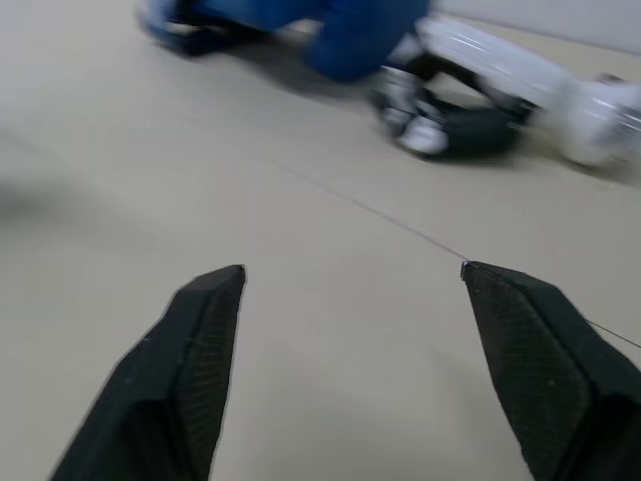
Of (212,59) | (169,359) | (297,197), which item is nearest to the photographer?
(169,359)

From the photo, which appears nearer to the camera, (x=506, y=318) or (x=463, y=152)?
(x=506, y=318)

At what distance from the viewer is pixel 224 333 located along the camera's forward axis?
8.0 cm

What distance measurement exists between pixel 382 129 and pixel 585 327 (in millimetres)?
244

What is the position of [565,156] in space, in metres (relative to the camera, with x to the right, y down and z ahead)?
(0.174, -0.058, 0.273)

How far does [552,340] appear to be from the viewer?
0.211 feet

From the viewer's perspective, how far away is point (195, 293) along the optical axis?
7.7 cm

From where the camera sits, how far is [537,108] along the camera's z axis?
236 millimetres

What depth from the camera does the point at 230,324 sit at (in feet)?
0.28

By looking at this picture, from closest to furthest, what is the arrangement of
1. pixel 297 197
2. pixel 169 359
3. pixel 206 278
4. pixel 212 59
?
pixel 169 359 < pixel 206 278 < pixel 297 197 < pixel 212 59

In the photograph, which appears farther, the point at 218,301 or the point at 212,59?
the point at 212,59

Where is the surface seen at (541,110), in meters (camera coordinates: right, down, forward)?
(0.136, -0.078, 0.236)

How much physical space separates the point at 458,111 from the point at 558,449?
228mm

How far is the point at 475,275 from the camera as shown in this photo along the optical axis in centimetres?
9.5

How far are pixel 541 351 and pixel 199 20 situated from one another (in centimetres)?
41.4

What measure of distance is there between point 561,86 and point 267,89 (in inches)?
8.55

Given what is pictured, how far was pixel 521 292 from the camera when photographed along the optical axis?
0.07 m

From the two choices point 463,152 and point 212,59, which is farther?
point 212,59

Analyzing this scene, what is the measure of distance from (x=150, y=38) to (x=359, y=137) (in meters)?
0.28

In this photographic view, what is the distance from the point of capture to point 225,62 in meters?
0.38

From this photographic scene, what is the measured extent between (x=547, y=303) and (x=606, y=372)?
16 mm

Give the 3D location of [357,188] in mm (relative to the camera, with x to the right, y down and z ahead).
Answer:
(25, -31, 241)

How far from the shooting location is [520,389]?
7.4 centimetres
